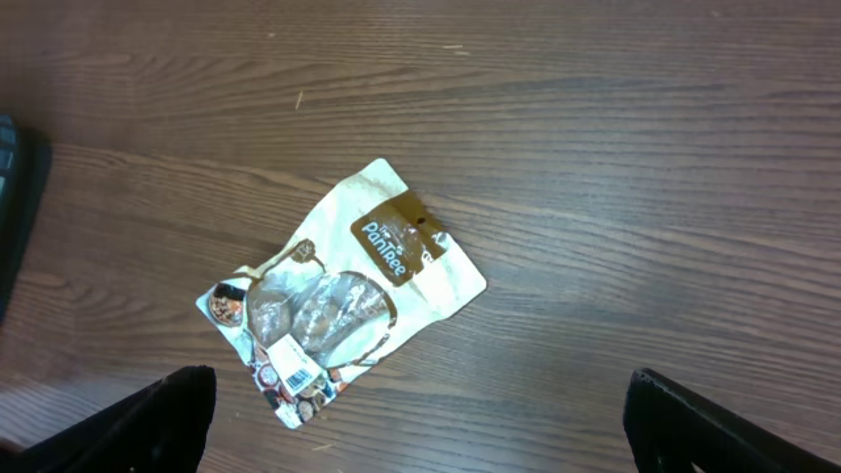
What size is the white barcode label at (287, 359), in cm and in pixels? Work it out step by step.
True size ≈ 4.9 cm
Endpoints: (273, 344), (309, 384)
Size in pixels = sqrt((309 - 273)^2 + (384 - 344)^2) = 54 px
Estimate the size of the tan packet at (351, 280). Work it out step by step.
True size ≈ 22.2 cm
Endpoints: (243, 360), (435, 219)
Size in pixels = sqrt((435 - 243)^2 + (360 - 219)^2) = 238 px
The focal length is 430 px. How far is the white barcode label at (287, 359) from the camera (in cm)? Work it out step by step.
Depth = focal length * true size / size in pixels = 430 * 4.9 / 54 = 39.0 cm
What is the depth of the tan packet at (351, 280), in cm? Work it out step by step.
Depth = focal length * true size / size in pixels = 430 * 22.2 / 238 = 40.1 cm
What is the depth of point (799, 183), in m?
0.315
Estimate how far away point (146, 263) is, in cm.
47.5
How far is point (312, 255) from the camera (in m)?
0.387
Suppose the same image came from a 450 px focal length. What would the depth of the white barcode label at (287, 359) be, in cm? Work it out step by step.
Depth = focal length * true size / size in pixels = 450 * 4.9 / 54 = 40.8 cm
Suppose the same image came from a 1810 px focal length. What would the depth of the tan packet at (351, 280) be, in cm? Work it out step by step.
Depth = focal length * true size / size in pixels = 1810 * 22.2 / 238 = 168.8 cm
